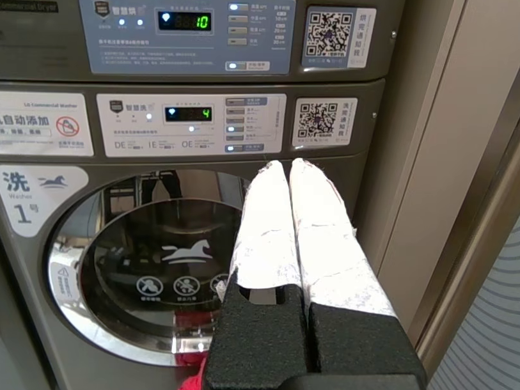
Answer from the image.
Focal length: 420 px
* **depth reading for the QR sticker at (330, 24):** 58 cm.
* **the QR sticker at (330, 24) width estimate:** 6 cm.
